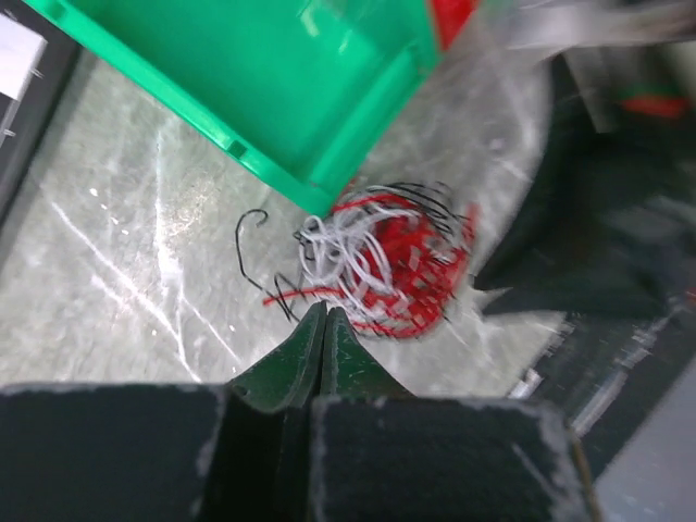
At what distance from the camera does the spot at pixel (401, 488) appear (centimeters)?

About 3.0 centimeters

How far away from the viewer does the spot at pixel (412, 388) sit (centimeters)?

About 31.8 centimeters

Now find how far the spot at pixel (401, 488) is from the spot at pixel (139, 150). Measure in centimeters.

About 27.6 centimeters

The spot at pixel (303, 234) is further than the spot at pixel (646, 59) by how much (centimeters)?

About 15.4 centimeters

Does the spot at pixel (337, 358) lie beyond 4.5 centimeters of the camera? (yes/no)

Yes

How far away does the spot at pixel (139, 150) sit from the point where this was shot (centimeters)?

About 25.7 centimeters

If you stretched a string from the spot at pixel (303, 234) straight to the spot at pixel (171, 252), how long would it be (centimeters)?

About 8.6 centimeters

